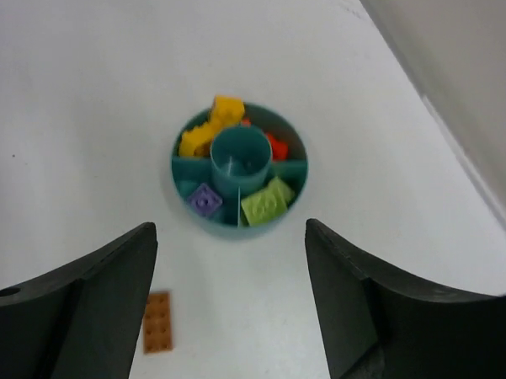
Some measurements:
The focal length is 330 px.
If only the right half of the picture were kept, would the small brown brick @ (157, 322) be cropped out? Format: JSON -> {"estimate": "yes"}
Were the photo printed and hung upside down on a wall, which of the purple brick @ (204, 200) or the small brown brick @ (157, 322) would be seen nearer the ceiling? Format: JSON -> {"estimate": "the small brown brick"}
